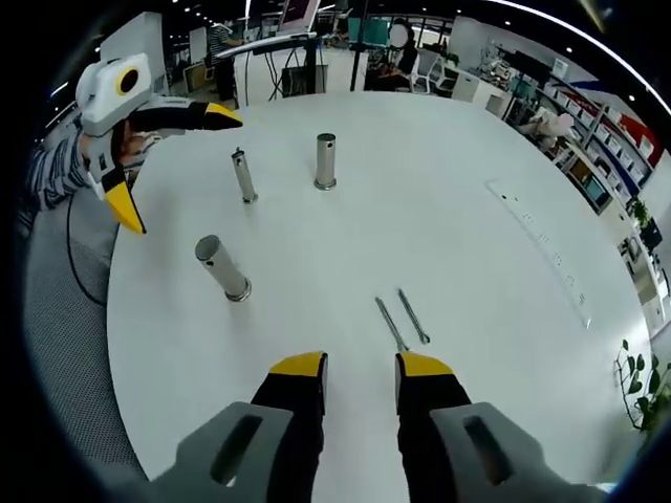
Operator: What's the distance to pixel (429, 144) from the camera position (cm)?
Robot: Around 35 centimeters
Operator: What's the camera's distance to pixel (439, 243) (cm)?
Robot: Around 22 centimeters
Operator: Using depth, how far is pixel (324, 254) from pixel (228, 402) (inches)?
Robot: Around 6 inches
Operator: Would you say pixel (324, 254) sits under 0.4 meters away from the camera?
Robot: Yes
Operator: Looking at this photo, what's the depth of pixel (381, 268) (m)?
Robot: Around 0.20 meters
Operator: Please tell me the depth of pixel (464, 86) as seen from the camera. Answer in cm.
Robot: Around 208 centimeters
